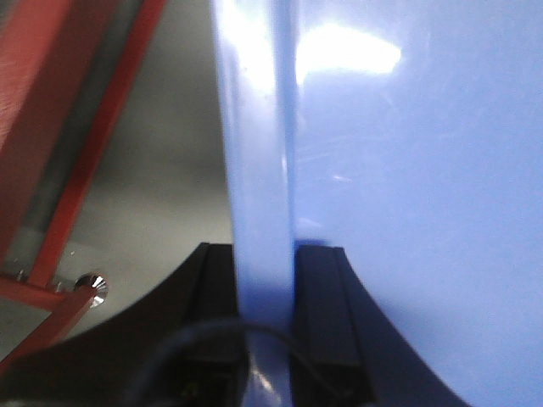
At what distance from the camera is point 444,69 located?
11.4cm

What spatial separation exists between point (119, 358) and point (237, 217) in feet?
0.110

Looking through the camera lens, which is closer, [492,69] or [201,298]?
[201,298]

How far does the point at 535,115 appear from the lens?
0.121 metres

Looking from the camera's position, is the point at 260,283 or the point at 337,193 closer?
the point at 260,283

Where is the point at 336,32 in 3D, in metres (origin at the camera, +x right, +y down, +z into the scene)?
(0.019, -0.038, 0.106)

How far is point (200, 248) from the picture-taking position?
10.7cm

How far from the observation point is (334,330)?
0.078 meters

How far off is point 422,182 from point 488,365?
0.262 ft

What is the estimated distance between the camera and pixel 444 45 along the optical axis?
0.112m

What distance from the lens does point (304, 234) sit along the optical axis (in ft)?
0.419

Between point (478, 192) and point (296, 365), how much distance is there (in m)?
0.082

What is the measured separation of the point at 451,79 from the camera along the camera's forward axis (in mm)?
116

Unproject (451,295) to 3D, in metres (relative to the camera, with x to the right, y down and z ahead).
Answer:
(0.064, 0.037, 0.143)

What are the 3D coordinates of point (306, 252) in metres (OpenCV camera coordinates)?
(0.012, 0.017, 0.108)

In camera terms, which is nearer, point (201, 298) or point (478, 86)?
point (201, 298)

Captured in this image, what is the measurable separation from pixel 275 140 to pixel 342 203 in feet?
0.178

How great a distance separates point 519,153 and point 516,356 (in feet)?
0.258

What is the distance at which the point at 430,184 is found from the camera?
127 millimetres

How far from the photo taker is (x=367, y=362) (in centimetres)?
7.0
